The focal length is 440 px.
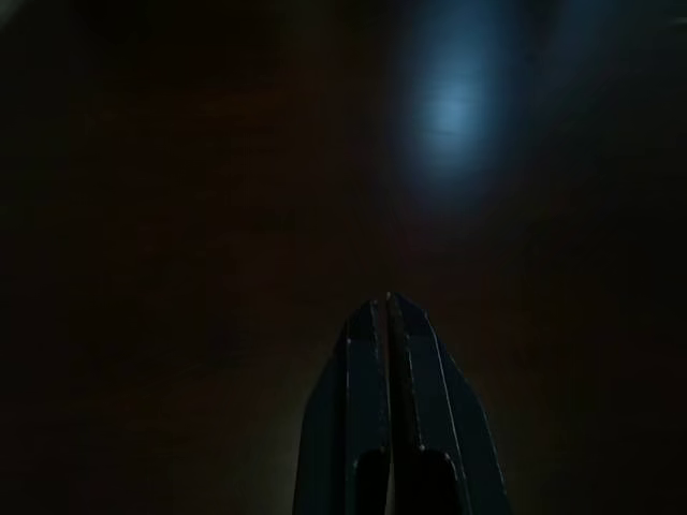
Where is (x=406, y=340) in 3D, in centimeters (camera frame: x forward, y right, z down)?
(8.3, 1.1, 1.6)

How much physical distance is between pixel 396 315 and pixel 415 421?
0.095 feet

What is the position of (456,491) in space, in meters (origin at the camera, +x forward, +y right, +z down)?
(0.061, 0.015, 0.033)

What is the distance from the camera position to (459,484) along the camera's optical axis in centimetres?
6.2

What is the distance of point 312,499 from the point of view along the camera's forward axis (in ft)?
0.20

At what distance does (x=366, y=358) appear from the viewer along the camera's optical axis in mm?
80

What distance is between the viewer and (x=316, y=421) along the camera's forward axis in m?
0.07

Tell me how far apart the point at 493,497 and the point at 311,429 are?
29 mm

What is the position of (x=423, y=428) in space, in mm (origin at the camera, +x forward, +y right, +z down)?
(68, 12, 27)

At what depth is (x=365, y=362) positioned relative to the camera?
79mm

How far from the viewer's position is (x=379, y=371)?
76mm

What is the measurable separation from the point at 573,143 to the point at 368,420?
246 mm

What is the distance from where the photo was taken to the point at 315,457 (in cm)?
6.7

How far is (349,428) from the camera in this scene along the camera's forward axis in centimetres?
6.7

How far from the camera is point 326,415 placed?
71 mm
